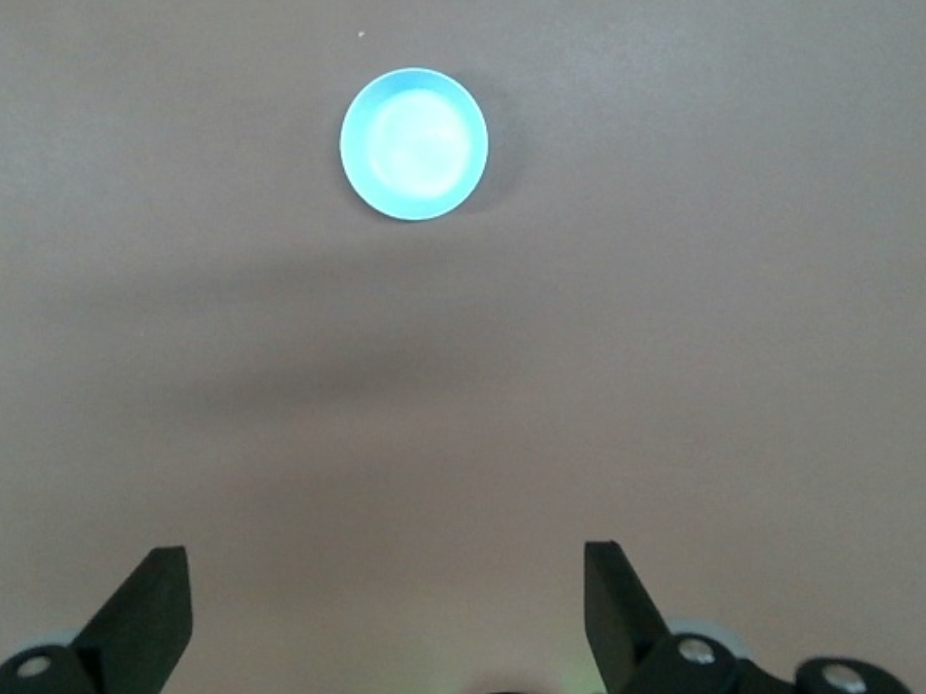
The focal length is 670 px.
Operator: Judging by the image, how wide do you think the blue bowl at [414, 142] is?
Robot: I'd estimate 12.0 cm.
